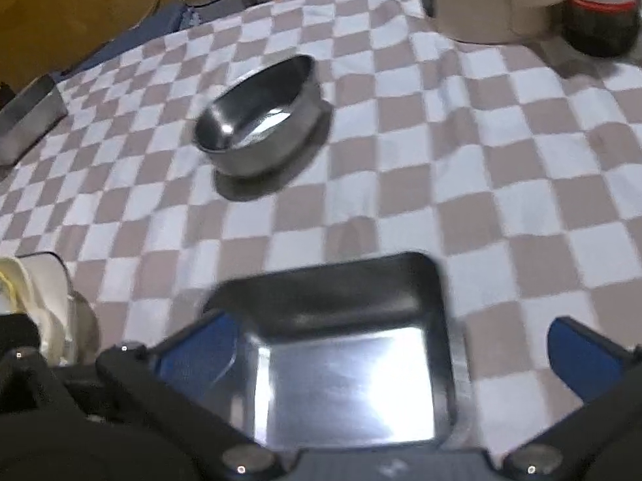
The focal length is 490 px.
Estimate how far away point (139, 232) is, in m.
0.369
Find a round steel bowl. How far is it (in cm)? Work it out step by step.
Location: (256, 121)
Edges: (211, 161), (315, 79)
Apparent size = sqrt((315 - 211)^2 + (161 - 79)^2) = 132 px
Real size ≈ 10.1 cm
Distance from the camera = focal length * real size / apparent size = 490 * 10.1 / 132 = 37.5 cm
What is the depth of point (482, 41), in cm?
42.1
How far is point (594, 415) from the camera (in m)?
0.064
